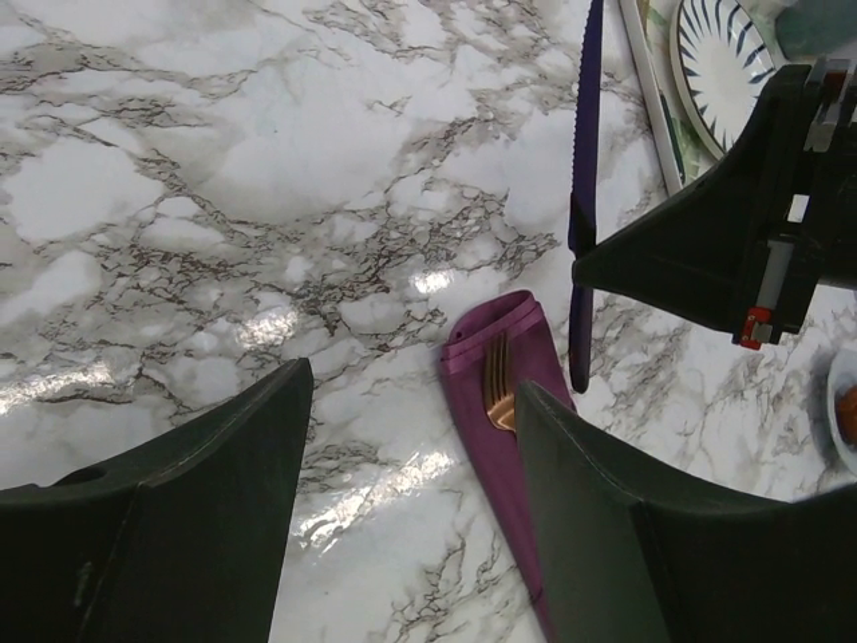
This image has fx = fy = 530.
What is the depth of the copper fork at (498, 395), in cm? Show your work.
Physical size ≈ 5.6 cm
Endpoints: (495, 337), (500, 429)
Apparent size = √((500 - 495)² + (429 - 337)²) = 92 px
Depth = focal length · physical size / apparent size = 530 · 5.6 / 92 = 32.3 cm
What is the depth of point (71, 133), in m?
0.221
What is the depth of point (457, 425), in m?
0.308
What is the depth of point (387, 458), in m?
0.285
